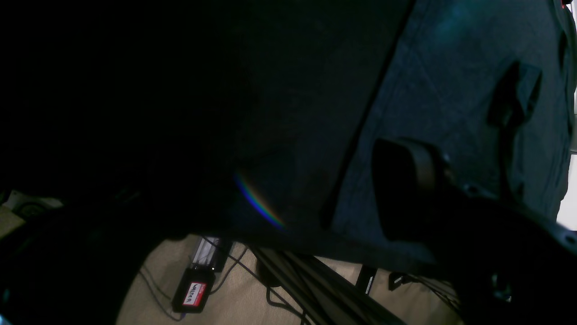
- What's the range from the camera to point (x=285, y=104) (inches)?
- 5.6in.
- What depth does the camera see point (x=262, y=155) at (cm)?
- 13.9cm.
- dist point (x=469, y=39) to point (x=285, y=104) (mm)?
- 229mm.
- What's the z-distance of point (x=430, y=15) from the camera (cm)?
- 20.6cm.
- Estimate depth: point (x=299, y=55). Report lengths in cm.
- 14.3cm.
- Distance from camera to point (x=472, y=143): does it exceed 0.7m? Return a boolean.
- False
